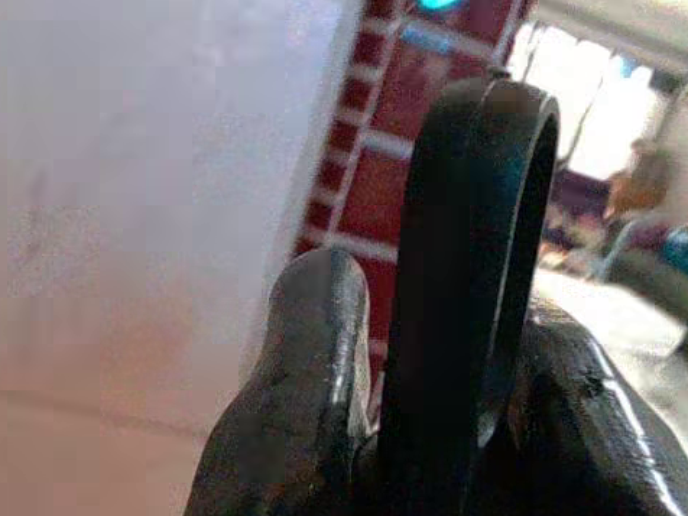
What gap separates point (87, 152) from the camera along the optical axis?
0.898ft

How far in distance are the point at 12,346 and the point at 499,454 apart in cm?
30.7

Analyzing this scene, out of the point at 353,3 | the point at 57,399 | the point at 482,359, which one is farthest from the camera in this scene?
the point at 57,399

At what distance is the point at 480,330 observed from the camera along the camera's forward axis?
0.06 meters

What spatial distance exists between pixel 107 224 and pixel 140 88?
66mm

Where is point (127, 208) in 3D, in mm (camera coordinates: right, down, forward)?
(-100, -23, 283)

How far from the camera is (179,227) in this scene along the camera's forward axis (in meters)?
0.29

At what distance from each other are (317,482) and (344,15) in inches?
9.06

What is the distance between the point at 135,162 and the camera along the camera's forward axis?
275 mm

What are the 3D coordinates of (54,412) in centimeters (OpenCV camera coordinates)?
(-15.4, 8.3, 32.4)

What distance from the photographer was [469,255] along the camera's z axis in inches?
2.31

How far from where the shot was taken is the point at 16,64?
25.9 cm

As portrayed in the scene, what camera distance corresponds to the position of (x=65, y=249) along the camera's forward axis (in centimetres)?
29.1

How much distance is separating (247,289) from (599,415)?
248mm

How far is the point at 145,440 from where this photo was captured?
32.9 centimetres

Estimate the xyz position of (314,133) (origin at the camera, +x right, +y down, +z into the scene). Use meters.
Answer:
(-0.013, -0.056, 0.270)

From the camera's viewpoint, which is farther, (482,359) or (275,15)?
(275,15)

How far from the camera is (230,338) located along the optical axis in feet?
1.01

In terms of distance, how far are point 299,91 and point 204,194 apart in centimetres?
6.5

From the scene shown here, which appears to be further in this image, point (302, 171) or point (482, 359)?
point (302, 171)

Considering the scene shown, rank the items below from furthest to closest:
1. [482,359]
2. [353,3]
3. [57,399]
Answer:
[57,399] → [353,3] → [482,359]

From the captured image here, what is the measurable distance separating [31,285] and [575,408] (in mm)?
295

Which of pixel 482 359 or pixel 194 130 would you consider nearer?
pixel 482 359
